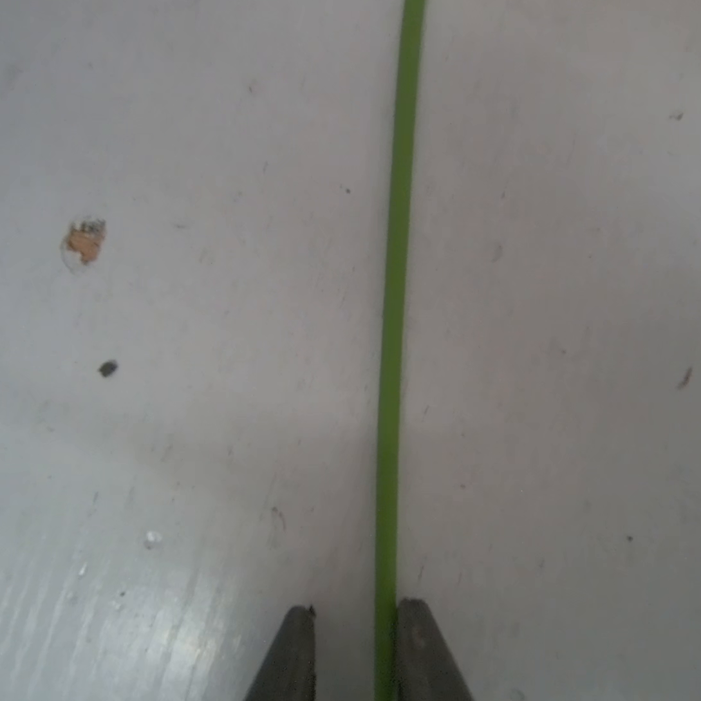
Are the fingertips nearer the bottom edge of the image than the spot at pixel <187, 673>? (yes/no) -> No
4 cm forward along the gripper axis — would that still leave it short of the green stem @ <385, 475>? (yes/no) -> No
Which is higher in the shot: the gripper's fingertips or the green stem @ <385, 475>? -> The green stem @ <385, 475>
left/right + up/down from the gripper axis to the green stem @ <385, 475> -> 1.2 cm to the right, 2.5 cm up
